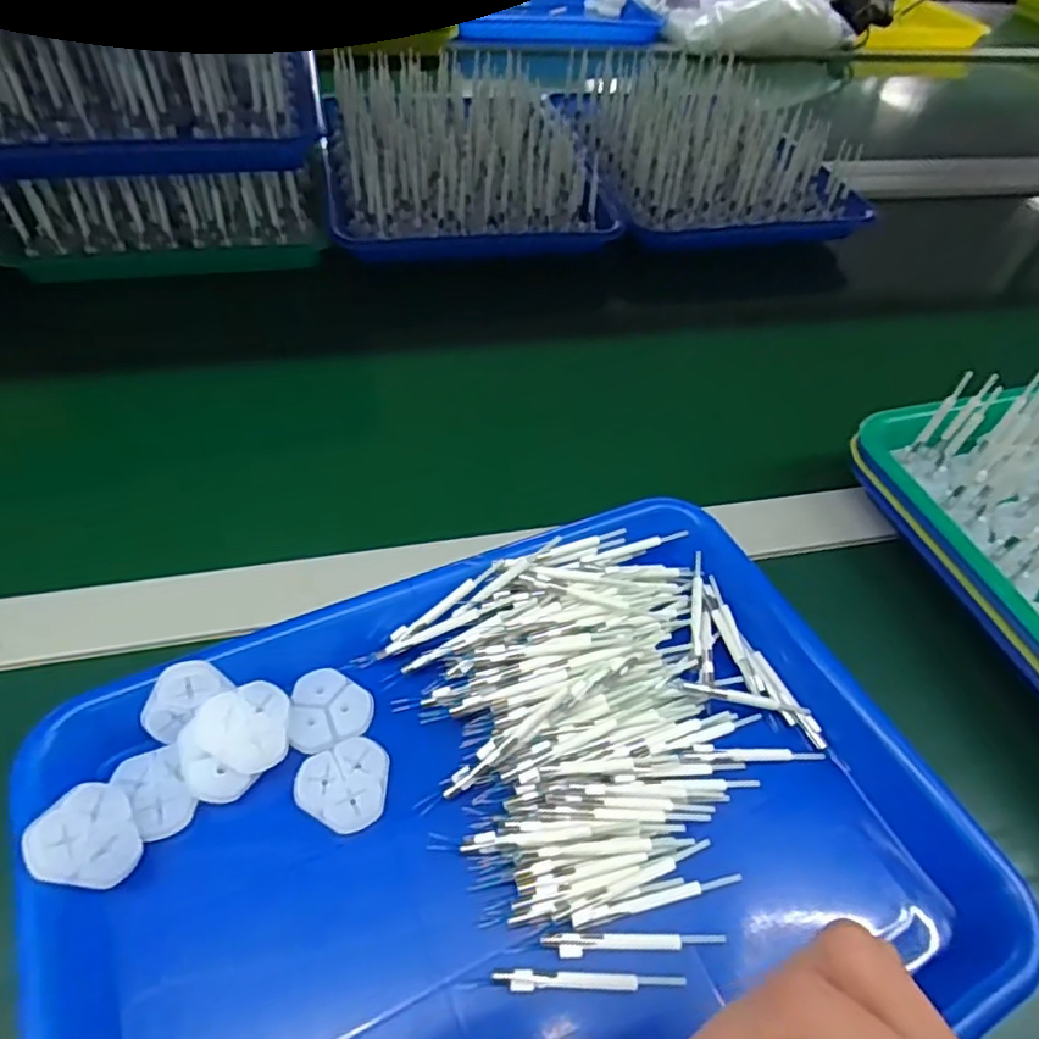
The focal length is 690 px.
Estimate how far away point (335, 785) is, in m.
0.278
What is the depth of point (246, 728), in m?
0.278
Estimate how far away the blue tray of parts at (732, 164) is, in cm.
66.5
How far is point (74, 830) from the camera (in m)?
0.246
